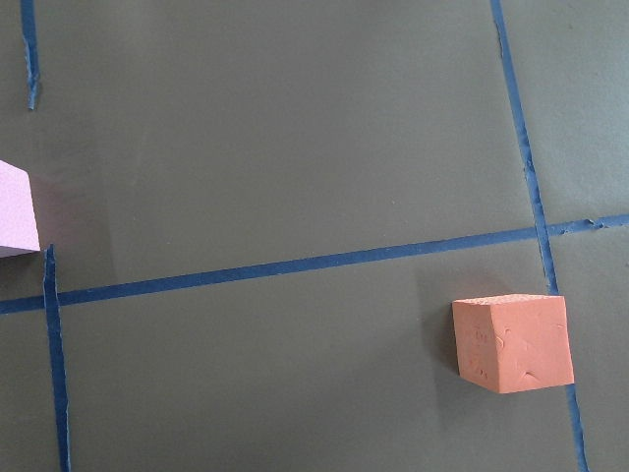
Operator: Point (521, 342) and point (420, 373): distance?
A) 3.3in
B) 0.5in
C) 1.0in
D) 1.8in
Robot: A
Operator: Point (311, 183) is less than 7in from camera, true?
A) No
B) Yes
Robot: A
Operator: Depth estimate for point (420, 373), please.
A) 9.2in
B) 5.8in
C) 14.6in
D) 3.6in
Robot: C
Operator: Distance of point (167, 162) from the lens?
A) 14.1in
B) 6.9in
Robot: A
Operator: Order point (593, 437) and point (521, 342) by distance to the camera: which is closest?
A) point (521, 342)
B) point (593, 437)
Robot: A
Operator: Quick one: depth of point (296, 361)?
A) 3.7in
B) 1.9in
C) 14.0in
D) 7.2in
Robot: C
